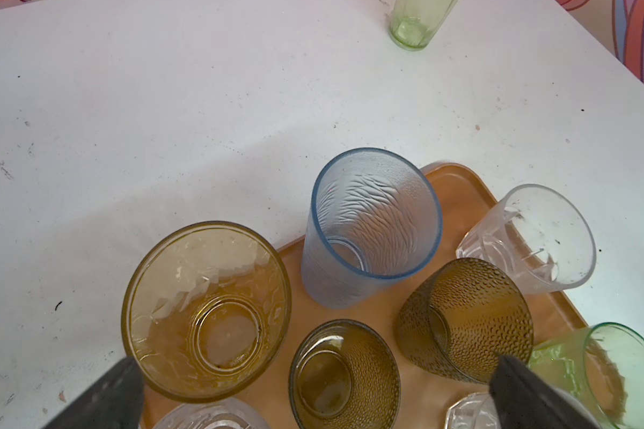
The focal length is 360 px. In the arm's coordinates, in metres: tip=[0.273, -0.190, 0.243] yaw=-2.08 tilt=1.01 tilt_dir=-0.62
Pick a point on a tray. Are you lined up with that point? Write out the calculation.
Tray: at (430, 392)
Where the gripper would land if lowered straight down: (266, 397)
Offset right in the picture ≈ 0.140 m
Offset up in the picture ≈ 0.002 m
Picture right, in the arm's axes = (cos(yaw), sin(yaw)) = (cos(-2.08), sin(-2.08)) = (-0.487, -0.873)
Picture up, in the arm's axes = (-sin(yaw), cos(yaw)) = (0.873, -0.487)
Move = offset right × picture right + offset up × picture up = 0.140 × (-0.487, -0.873) + 0.002 × (0.873, -0.487) = (-0.066, -0.123) m
New position = tip + move = (0.273, -0.190) + (-0.066, -0.123) = (0.207, -0.313) m
Length of the move = √((-0.066)² + (-0.123)²) = 0.140 m
Lined up (within 0.02 m)? 0.140 ≥ 0.02, so no
